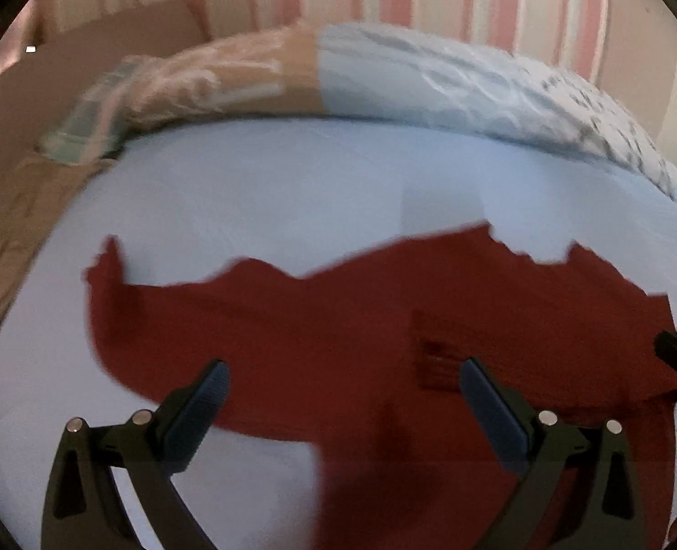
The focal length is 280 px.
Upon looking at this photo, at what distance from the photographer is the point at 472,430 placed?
15.3cm

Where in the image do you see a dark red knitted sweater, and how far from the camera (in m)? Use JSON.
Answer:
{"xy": [343, 323], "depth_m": 0.213}

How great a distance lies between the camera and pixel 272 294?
0.699 ft

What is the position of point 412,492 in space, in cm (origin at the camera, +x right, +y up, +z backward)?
(4.5, -13.5, -13.1)

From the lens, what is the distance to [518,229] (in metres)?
0.283

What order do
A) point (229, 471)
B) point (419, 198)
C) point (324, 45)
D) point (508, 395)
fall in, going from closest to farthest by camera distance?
1. point (508, 395)
2. point (229, 471)
3. point (419, 198)
4. point (324, 45)

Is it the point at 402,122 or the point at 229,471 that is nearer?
the point at 229,471

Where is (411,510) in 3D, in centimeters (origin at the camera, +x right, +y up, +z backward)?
(4.4, -14.3, -12.1)

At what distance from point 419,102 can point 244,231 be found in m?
0.379

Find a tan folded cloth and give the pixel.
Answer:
(20, 232)

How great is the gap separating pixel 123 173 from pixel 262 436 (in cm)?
59.4

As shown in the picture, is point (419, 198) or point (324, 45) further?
point (324, 45)

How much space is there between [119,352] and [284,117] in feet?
1.676

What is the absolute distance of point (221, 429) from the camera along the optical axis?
171 millimetres

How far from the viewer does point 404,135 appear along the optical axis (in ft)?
1.420

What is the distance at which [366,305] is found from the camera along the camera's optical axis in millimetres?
223

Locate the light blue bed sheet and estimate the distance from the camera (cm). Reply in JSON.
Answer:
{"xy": [261, 196], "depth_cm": 33.5}

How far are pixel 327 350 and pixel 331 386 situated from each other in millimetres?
27

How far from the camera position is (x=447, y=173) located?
14.00 inches

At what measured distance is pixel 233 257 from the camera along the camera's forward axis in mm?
274
